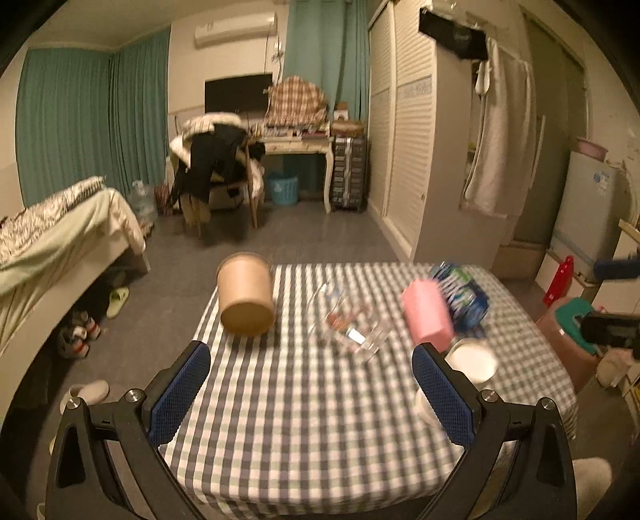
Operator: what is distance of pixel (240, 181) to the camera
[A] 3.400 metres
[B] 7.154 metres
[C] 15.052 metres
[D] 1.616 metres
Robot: D
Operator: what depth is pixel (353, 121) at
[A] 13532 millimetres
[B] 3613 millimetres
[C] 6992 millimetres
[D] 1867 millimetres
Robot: D
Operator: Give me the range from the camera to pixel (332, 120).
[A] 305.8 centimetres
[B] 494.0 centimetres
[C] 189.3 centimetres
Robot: C
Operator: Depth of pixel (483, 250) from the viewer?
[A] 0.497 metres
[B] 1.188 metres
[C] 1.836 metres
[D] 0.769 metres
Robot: B
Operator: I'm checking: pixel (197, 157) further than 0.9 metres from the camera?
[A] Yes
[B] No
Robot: A
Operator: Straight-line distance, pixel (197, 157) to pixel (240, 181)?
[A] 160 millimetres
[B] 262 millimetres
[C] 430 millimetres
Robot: C
